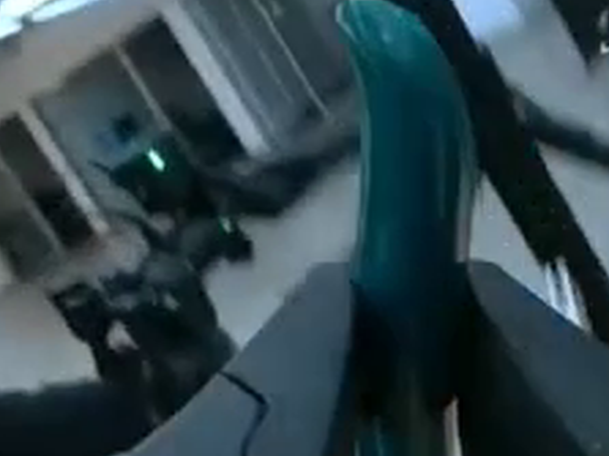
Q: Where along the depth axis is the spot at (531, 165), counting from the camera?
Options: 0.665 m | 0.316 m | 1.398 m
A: 0.665 m
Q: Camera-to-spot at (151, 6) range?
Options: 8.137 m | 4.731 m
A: 4.731 m
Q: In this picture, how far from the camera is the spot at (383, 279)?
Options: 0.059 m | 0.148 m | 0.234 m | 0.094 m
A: 0.094 m
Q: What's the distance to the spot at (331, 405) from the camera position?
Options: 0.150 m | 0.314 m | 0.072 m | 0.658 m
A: 0.072 m
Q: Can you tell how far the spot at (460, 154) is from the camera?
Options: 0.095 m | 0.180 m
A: 0.095 m
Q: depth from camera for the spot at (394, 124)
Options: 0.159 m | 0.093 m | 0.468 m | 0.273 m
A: 0.093 m
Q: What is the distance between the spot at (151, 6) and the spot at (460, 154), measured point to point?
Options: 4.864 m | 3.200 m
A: 4.864 m
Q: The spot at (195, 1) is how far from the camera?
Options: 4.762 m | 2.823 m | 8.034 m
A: 4.762 m
